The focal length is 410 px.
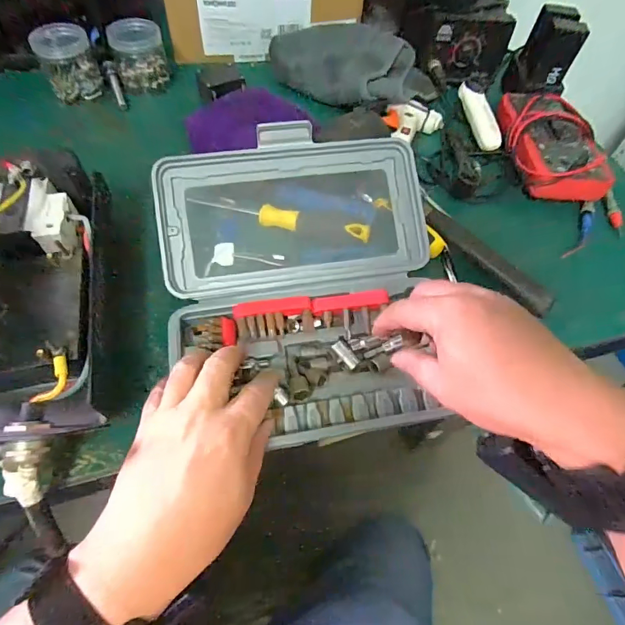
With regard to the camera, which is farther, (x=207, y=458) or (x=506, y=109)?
(x=506, y=109)

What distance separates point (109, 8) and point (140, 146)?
0.182 metres

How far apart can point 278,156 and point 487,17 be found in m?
0.393

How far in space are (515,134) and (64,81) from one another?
0.551 metres

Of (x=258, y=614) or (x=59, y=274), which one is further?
(x=258, y=614)

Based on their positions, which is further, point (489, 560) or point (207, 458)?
point (489, 560)

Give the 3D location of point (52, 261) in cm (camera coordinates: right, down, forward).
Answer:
(-20.4, -4.0, 32.5)

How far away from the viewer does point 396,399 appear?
1.065 feet

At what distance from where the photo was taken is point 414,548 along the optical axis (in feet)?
1.876

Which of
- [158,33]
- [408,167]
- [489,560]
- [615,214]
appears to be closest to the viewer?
[408,167]

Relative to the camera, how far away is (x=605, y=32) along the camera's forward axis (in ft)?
3.107

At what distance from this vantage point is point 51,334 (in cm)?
30.2

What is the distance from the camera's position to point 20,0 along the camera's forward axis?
0.505 metres

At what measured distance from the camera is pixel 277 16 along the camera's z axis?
559 millimetres

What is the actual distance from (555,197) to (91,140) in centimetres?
55.0

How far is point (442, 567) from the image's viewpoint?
1008 millimetres

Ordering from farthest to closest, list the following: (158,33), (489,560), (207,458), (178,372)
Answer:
(489,560)
(158,33)
(178,372)
(207,458)

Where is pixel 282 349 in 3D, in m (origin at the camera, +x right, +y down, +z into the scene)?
(-0.025, 0.030, 0.339)

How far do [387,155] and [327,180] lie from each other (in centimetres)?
8.5

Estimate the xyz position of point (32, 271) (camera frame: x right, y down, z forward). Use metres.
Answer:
(-0.216, -0.032, 0.320)

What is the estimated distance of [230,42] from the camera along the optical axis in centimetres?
57.4

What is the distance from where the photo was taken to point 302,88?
0.545 m

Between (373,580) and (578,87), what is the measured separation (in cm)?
117.3
